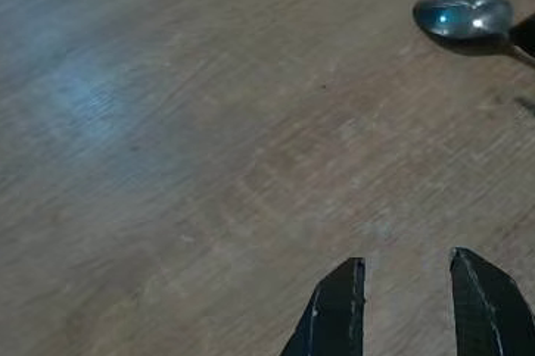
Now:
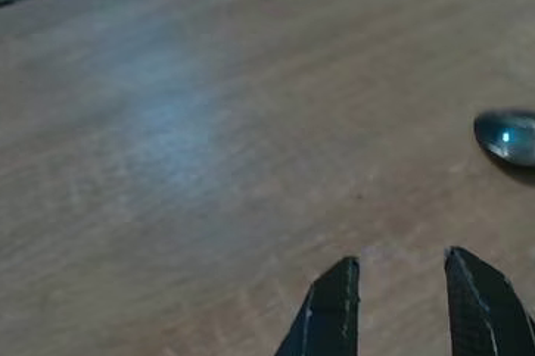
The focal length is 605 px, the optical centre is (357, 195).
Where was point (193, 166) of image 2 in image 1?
[162, 86]
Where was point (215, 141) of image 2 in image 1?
[177, 61]
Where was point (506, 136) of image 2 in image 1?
[443, 17]
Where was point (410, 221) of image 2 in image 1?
[373, 99]
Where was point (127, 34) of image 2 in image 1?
out of view
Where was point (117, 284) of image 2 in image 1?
[120, 194]
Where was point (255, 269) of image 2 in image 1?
[245, 160]
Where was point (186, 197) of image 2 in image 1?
[163, 113]
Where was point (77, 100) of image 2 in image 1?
[25, 45]
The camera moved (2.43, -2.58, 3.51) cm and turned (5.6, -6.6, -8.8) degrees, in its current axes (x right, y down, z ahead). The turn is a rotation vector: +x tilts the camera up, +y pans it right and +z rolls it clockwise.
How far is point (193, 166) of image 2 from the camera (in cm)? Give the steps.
Match in image 1: (162, 86)
Lens distortion: small
With the camera's turn undone = (162, 86) rotated by (-5.6, 6.6, 8.8) degrees = (252, 126)
Parallax in x = 252 - 193 = 59 px
Pixels from centre = 252 - 357 = -105 px
Depth = (focal length * move right - pixels from centre * move ahead) / parallax = (605 * 2.43 - (-105) * 3.51) / 59 = (1470.15 - (-368.55)) / 59 = 1838.7 / 59 = 31.2 cm
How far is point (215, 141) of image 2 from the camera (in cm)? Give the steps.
Match in image 1: (177, 61)
Lens distortion: small
With the camera's turn undone = (177, 61) rotated by (-5.6, 6.6, 8.8) degrees = (270, 105)
Parallax in x = 270 - 215 = 55 px
Pixels from centre = 270 - 357 = -87 px
Depth = (focal length * move right - pixels from centre * move ahead) / parallax = (605 * 2.43 - (-87) * 3.51) / 55 = (1470.15 - (-305.37)) / 55 = 1775.52 / 55 = 32.3 cm
